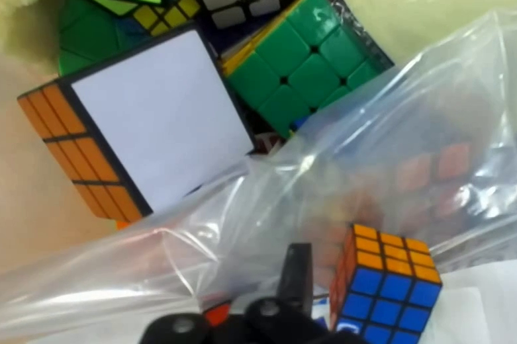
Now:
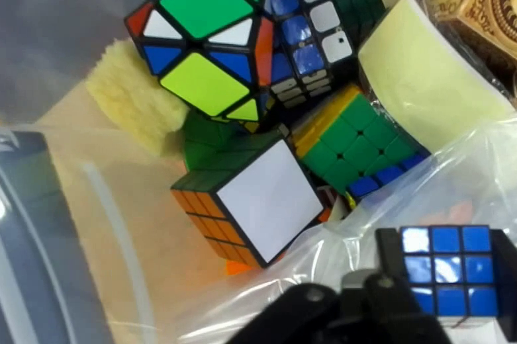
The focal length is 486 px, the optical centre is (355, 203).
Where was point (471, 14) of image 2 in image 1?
out of view
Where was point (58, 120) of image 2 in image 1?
out of view
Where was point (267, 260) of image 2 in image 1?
[153, 207]
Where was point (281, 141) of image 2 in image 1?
[194, 35]
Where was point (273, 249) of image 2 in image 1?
[166, 193]
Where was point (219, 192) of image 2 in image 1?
[76, 85]
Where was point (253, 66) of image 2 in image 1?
out of view
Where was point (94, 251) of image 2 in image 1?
out of view
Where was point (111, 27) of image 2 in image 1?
out of view
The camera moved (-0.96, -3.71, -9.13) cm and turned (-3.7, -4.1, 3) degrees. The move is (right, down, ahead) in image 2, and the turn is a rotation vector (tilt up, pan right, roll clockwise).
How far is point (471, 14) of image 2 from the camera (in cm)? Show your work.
Same point in image 1: out of view, so can't triangulate
Depth by eye ~ 21.9 cm
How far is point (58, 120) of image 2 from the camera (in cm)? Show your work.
Same point in image 1: out of view, so can't triangulate
Depth by eye ~ 25.0 cm
